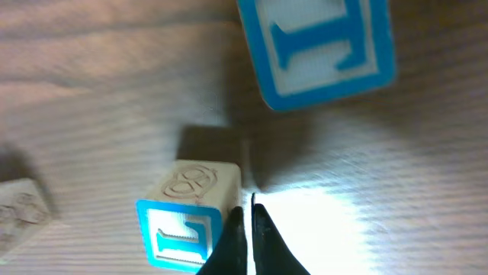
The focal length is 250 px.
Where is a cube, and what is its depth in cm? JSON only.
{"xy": [24, 211], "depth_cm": 12.9}
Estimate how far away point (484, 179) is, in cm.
8.8
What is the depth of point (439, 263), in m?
0.10
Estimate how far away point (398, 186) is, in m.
0.10
